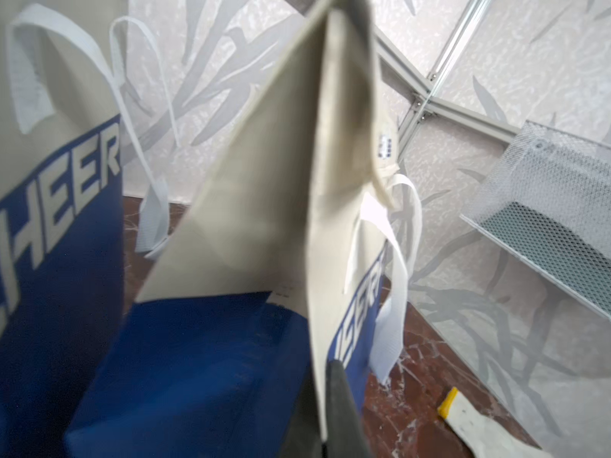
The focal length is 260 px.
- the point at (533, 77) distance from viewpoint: 0.480 m.
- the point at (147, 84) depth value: 0.391 m.
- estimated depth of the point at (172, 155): 0.458 m.
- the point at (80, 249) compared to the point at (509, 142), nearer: The point at (80, 249).
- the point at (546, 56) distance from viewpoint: 0.466 m.
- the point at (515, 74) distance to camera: 0.506 m.
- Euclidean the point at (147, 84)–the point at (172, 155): 0.104 m.
